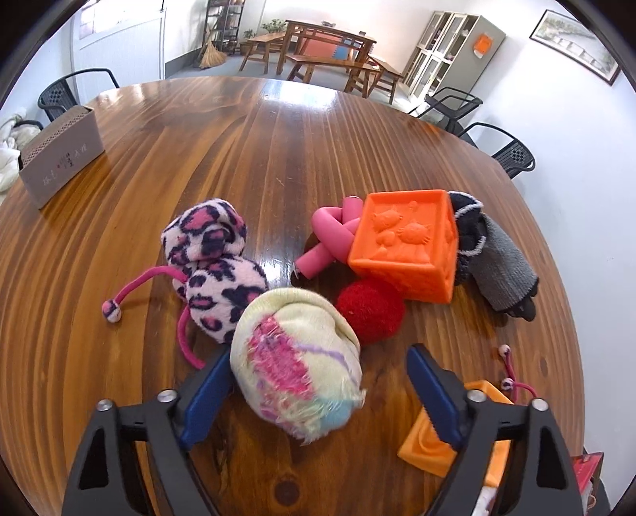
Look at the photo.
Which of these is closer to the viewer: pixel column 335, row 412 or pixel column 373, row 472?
pixel column 335, row 412

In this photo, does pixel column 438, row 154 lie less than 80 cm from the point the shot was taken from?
yep

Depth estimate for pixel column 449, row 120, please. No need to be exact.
208 cm

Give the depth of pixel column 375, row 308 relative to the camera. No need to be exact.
13 cm

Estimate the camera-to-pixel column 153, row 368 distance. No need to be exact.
11 cm

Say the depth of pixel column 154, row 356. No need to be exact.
11 cm

